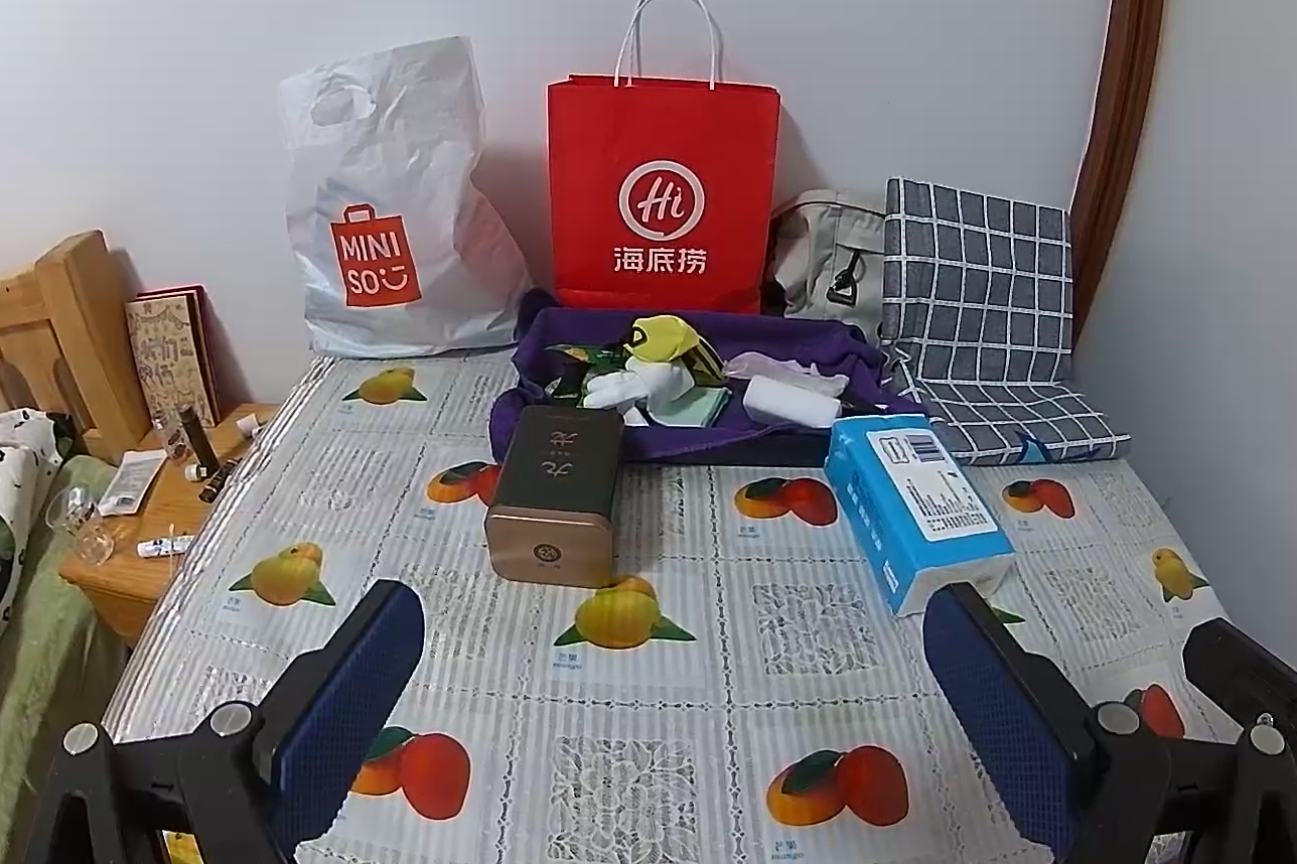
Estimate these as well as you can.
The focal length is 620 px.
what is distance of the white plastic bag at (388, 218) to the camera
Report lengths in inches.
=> 19.6 inches
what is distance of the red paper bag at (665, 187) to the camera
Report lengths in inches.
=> 23.3 inches
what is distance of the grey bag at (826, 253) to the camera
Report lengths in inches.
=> 25.7 inches
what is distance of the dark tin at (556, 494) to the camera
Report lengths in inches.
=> 15.3 inches
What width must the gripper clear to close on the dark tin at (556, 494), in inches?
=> 3.1 inches
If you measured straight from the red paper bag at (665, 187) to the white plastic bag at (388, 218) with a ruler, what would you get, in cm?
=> 27.0 centimeters
